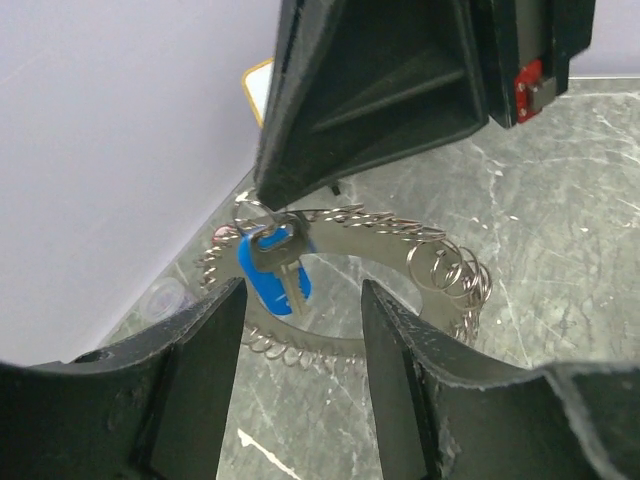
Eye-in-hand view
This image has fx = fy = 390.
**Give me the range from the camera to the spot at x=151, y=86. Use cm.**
Roughly 54.5cm from the viewpoint.

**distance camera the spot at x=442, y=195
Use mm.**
Estimated at 491mm.

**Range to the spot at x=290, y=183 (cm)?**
Maybe 13.9cm.

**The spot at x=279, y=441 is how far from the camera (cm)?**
Somewhere near 37.3cm.

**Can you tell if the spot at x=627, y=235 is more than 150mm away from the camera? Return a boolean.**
true

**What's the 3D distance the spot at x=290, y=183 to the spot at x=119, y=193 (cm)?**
It comes to 49.5cm.

